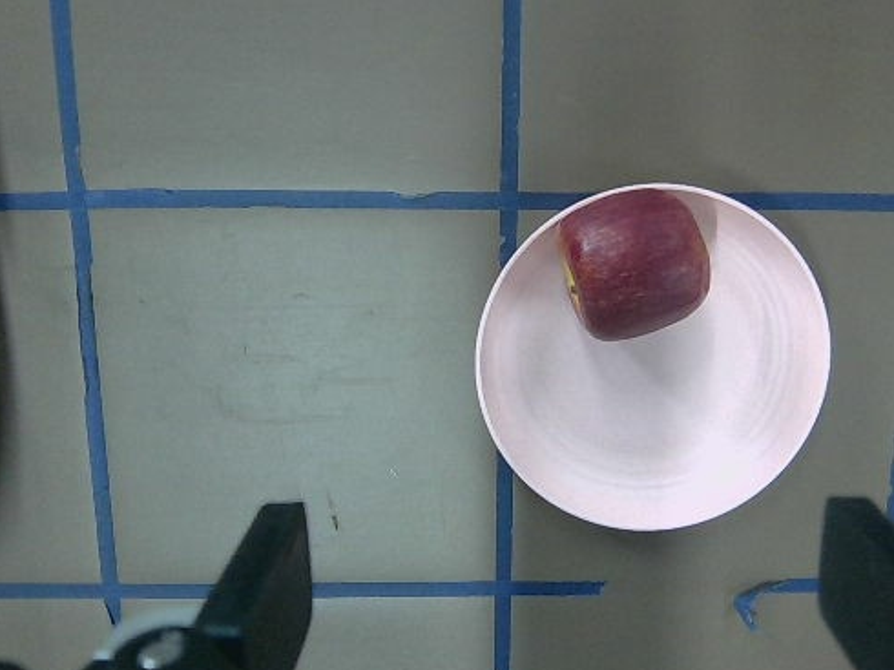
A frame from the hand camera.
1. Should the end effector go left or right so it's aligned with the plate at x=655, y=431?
Right.
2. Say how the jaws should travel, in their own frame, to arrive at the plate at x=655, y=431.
71 mm right; 100 mm down; 332 mm forward.
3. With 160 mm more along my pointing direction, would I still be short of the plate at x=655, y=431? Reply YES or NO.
YES.
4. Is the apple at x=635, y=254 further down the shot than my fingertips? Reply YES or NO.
NO.
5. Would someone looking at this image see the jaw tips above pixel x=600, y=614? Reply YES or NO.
YES.
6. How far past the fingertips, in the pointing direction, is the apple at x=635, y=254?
Approximately 256 mm.
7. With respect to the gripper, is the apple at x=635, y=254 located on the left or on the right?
Right.
